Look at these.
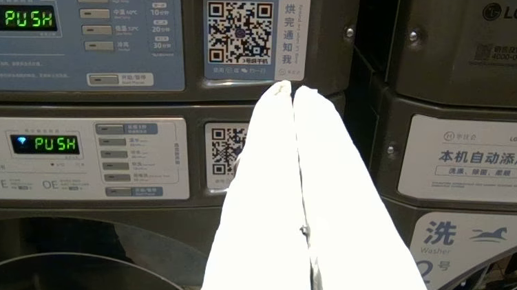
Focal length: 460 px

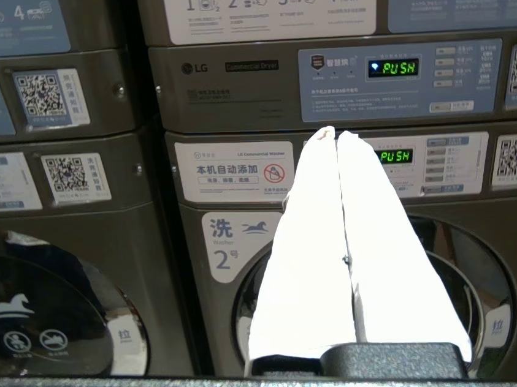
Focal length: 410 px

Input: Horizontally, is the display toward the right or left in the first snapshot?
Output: Left.
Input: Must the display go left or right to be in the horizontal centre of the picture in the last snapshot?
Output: Left.
